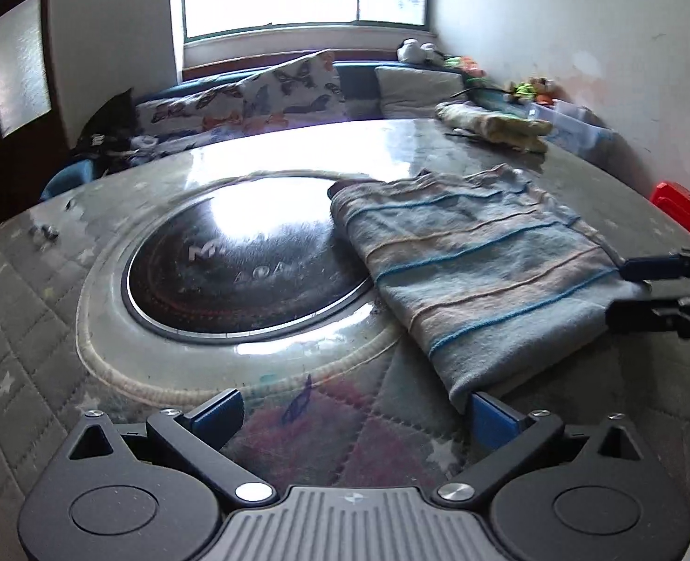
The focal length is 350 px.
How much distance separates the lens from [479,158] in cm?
46.7

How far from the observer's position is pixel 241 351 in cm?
19.8

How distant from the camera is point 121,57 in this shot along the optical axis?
1.394 m

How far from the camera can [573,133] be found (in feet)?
4.604

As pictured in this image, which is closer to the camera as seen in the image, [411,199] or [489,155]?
[411,199]

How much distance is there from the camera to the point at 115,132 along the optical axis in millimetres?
1414

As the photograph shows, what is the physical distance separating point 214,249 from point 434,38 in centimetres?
328.0

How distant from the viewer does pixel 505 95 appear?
73.54 inches

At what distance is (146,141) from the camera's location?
1.376m

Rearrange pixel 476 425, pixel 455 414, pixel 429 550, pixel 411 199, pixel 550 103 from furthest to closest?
pixel 550 103, pixel 411 199, pixel 455 414, pixel 476 425, pixel 429 550

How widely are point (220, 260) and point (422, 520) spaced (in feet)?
0.853

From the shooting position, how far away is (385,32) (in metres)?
2.388

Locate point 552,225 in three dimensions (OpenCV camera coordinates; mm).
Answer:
(174, -49, 251)

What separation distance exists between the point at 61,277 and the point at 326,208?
0.286 metres

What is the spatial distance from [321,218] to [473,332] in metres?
0.194

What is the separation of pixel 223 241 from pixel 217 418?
210 millimetres

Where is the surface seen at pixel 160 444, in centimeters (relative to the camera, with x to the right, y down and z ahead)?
(-4.9, 4.2, 7.4)

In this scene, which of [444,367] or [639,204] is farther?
[639,204]

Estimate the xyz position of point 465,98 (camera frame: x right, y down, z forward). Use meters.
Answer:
(0.803, -1.256, 2.027)

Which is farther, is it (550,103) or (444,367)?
(550,103)

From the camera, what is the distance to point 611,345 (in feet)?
0.612

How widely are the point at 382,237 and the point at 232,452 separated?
165mm

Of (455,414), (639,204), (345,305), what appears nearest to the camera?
(455,414)
